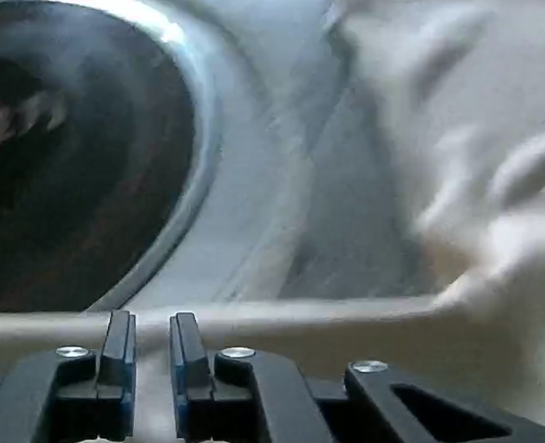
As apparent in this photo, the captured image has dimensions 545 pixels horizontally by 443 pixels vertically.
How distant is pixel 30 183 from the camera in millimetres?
225

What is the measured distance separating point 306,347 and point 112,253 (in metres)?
0.078

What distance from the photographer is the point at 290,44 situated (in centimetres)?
27.3

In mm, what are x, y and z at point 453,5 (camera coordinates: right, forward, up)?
(98, 292, 109)

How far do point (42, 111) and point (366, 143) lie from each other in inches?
5.51

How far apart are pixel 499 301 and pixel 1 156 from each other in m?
0.199

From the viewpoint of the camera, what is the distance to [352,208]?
0.218 meters

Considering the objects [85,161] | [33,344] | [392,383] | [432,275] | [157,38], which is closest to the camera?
[392,383]

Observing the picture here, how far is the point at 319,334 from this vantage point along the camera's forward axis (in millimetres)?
174

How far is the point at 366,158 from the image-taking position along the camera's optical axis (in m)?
0.232

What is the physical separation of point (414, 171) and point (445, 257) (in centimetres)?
3.9

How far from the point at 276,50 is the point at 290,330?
147 millimetres

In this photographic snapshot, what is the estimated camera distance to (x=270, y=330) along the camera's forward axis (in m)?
0.176

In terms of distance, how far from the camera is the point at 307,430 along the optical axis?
80mm

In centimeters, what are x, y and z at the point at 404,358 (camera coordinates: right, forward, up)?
(3.9, 17.2, -4.0)

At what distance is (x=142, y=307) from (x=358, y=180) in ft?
0.300

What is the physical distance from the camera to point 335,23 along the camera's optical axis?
28.3 cm

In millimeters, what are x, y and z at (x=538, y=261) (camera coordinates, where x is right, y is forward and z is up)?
(90, 188, -14)

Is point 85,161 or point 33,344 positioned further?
point 85,161

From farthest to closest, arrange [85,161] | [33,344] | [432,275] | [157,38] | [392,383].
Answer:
[157,38] > [85,161] > [432,275] > [33,344] > [392,383]

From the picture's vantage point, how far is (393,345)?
0.172m

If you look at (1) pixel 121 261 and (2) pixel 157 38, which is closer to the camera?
(1) pixel 121 261

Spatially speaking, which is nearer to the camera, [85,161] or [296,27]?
[85,161]
